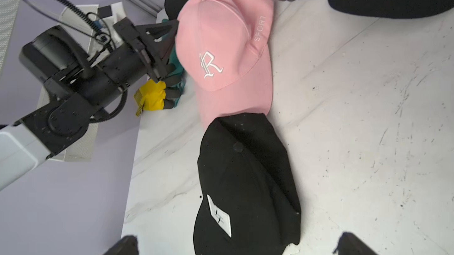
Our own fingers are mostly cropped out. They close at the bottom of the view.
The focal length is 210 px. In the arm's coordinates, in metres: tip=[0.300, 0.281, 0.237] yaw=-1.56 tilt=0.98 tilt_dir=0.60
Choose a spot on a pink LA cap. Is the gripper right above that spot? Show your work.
Pink LA cap: at (225, 18)
Spot straight below the gripper: (353, 215)
Offset right in the picture: about -0.145 m
Offset up in the picture: about 0.302 m
Picture right, in the arm's axes = (cos(yaw), sin(yaw)) = (cos(-1.56), sin(-1.56)) = (0.011, -1.000)
Picture up, in the arm's axes = (-sin(yaw), cos(yaw)) = (1.000, 0.011)
Move = offset right * picture right + offset up * picture up = -0.145 * (0.011, -1.000) + 0.302 * (1.000, 0.011) = (0.300, 0.148) m
Goal = tip + move = (0.300, 0.281) + (0.300, 0.148) = (0.600, 0.429) m
Distance to move = sqrt(0.300^2 + 0.148^2) = 0.335 m
Lined up (within 0.02 m)? 0.335 >= 0.02, so no
